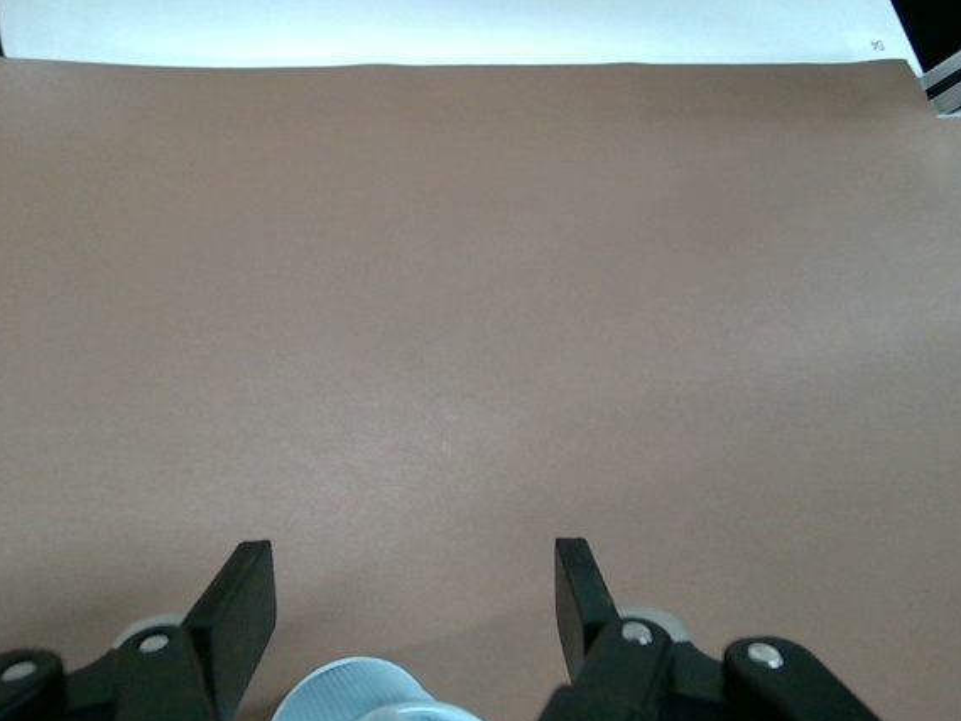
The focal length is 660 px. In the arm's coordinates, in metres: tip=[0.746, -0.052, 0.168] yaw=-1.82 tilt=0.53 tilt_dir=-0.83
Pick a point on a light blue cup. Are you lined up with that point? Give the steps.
Light blue cup: pixel (357, 693)
Going straight down, the gripper lands at: (324, 553)
Error right in the picture ≈ 0.008 m
Error up in the picture ≈ -0.054 m
Picture right, in the arm's axes = (cos(yaw), sin(yaw)) = (cos(-1.82), sin(-1.82)) = (-0.247, -0.969)
Picture up, in the arm's axes = (-sin(yaw), cos(yaw)) = (0.969, -0.247)
Move = error right · picture right + error up · picture up = 0.008 · (-0.247, -0.969) + (-0.054) · (0.969, -0.247) = (-0.054, 0.006) m
Goal = tip + move = (0.746, -0.052) + (-0.054, 0.006) = (0.692, -0.046) m
Distance to move = √((-0.054)² + 0.006²) = 0.054 m
Lined up (within 0.02 m)? 0.054 ≥ 0.02, so no
